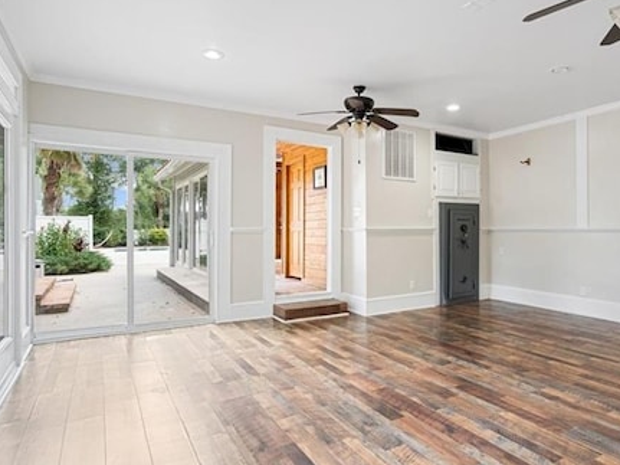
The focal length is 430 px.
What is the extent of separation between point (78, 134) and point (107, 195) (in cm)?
70

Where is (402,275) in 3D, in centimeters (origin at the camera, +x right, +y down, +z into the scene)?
(137, 63, 617)

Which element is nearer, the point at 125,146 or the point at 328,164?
the point at 125,146

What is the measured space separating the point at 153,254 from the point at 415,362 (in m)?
3.41

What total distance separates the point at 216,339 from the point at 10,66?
9.98 feet

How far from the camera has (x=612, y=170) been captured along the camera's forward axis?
16.7ft

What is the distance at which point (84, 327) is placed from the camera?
5.05 meters

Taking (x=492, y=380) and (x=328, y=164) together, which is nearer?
(x=492, y=380)

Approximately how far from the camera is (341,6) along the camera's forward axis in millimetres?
3048

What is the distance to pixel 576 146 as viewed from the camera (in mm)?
5537

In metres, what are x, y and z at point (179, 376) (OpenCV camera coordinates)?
(-1.03, 1.16, 3.63)

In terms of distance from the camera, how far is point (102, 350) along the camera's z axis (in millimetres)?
4492

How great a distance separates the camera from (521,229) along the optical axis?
641cm

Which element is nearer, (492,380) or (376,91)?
(492,380)

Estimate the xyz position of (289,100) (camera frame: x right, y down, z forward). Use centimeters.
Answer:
(-22, -161, 527)

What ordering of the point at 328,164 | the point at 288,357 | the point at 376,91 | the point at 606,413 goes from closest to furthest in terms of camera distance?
1. the point at 606,413
2. the point at 288,357
3. the point at 376,91
4. the point at 328,164

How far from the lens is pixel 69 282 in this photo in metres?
5.24

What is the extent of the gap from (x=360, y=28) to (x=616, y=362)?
360 centimetres

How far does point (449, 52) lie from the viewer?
147 inches

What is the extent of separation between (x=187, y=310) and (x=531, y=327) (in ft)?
14.0

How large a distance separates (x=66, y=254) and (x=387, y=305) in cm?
397

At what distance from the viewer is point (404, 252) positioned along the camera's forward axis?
621 centimetres

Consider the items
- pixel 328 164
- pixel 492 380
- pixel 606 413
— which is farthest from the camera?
pixel 328 164
